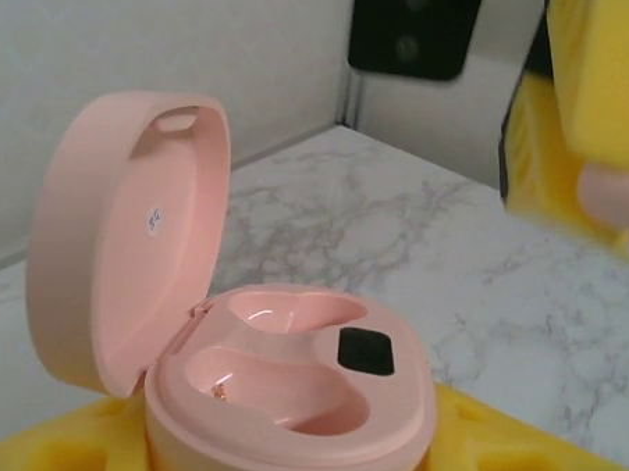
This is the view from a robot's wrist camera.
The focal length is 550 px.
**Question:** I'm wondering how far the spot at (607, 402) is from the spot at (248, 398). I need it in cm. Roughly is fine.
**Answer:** About 47 cm apart.

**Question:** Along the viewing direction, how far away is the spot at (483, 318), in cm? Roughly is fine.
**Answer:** About 53 cm.

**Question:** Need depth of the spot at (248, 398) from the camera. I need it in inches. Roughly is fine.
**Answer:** Roughly 3 in.

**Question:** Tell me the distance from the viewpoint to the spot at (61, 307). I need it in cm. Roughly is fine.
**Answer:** Close to 6 cm.

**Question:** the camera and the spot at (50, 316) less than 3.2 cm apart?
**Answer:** No.

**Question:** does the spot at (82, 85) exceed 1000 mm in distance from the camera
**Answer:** No.

